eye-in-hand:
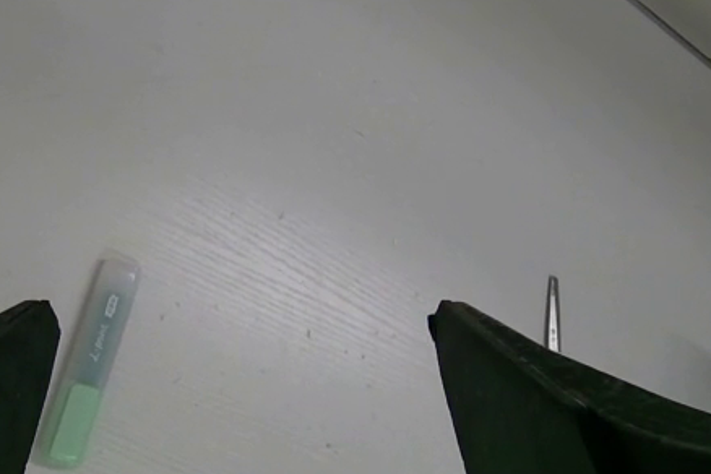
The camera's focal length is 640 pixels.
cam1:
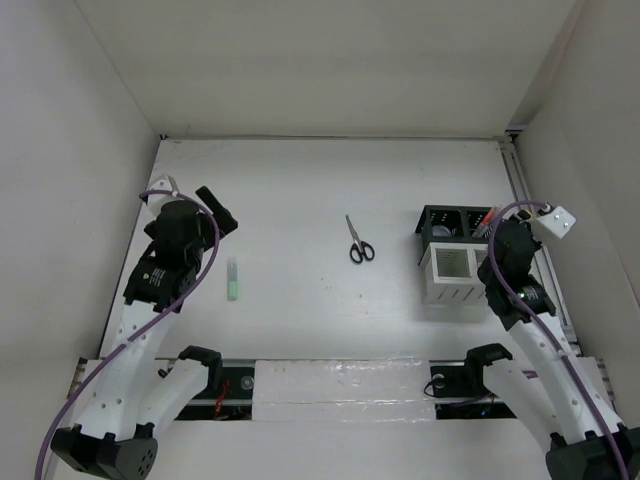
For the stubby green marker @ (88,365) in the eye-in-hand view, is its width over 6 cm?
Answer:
No.
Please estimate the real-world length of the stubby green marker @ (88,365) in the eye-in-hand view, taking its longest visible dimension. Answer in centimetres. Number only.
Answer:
12.1
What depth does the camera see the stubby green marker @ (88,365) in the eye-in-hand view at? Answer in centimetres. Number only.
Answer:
35.2
